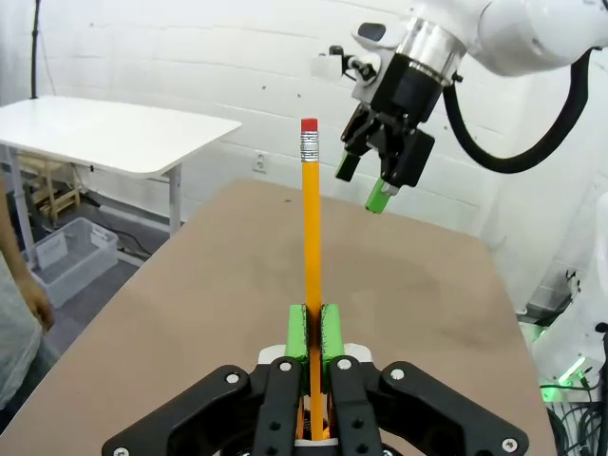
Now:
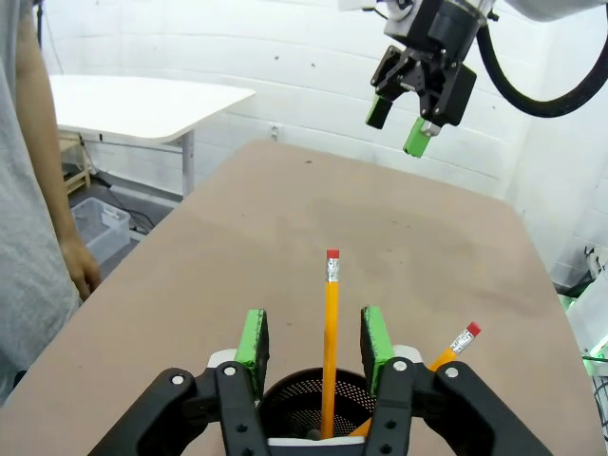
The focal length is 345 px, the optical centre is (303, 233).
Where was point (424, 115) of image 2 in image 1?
[383, 177]
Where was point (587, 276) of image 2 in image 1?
[568, 299]
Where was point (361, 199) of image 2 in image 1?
[335, 240]
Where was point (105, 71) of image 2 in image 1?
[97, 93]
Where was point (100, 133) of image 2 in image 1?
[91, 164]
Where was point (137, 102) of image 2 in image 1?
[127, 132]
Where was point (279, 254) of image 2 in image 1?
[256, 294]
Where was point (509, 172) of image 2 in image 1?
[490, 200]
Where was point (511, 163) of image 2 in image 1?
[492, 192]
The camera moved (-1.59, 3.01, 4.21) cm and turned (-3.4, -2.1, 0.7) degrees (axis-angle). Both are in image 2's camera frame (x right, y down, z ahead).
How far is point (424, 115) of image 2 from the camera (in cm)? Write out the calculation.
Match in image 1: (383, 177)
Lens distortion: too large to triangulate
Estimated depth ≈ 29.7 cm
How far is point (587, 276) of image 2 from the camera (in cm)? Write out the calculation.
Match in image 1: (568, 299)
Lens distortion: too large to triangulate
Estimated depth ≈ 161.5 cm
